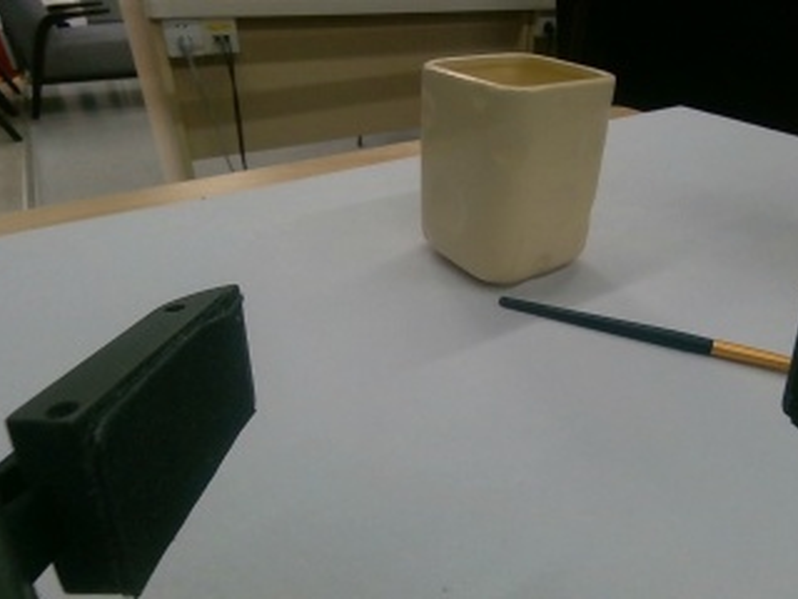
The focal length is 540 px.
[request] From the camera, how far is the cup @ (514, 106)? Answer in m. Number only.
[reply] 0.252
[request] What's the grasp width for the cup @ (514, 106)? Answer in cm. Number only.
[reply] 9.9
